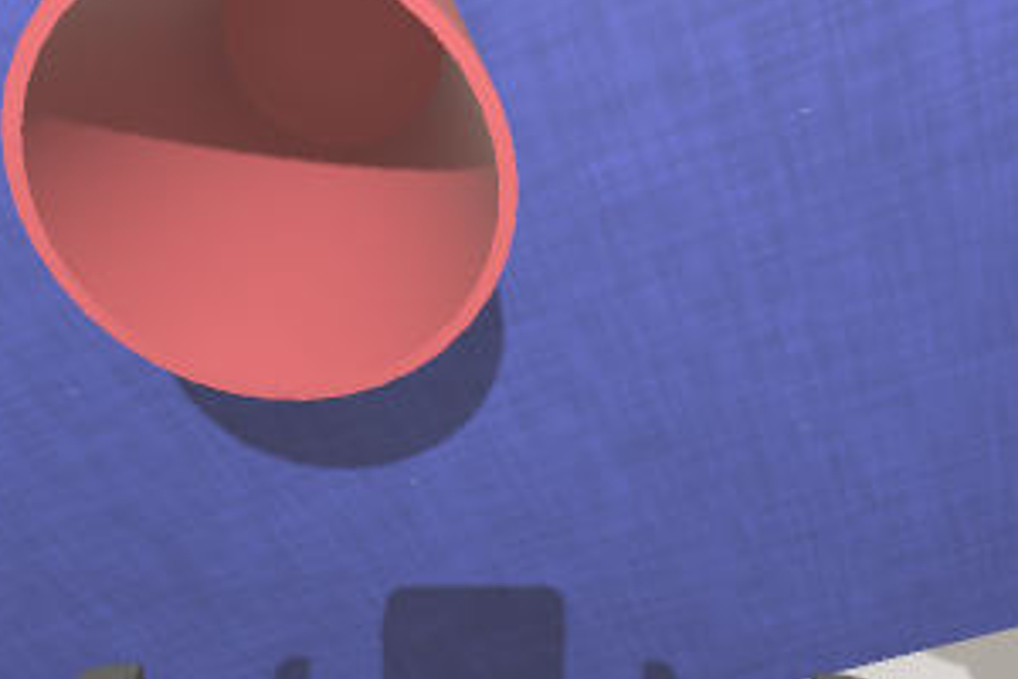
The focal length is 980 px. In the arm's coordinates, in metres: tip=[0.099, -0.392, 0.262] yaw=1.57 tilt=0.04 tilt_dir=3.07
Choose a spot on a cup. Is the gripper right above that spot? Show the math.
Cup: at (262, 151)
Where the gripper would land: (484, 176)
Offset right in the image ≈ -0.053 m
Offset up in the image ≈ 0.013 m
Image right, in the arm's axes = (cos(yaw), sin(yaw)) = (cos(1.57), sin(1.57)) = (0.001, 1.000)
Image up, in the arm's axes = (-sin(yaw), cos(yaw)) = (-1.000, 0.001)
Move = offset right × image right + offset up × image up = -0.053 × (0.001, 1.000) + 0.013 × (-1.000, 0.001) = (-0.013, -0.053) m
New position = tip + move = (0.099, -0.392) + (-0.013, -0.053) = (0.086, -0.445) m
Distance to move = √((-0.013)² + (-0.053)²) = 0.055 m
Lined up (within 0.02 m)? 0.055 ≥ 0.02, so no
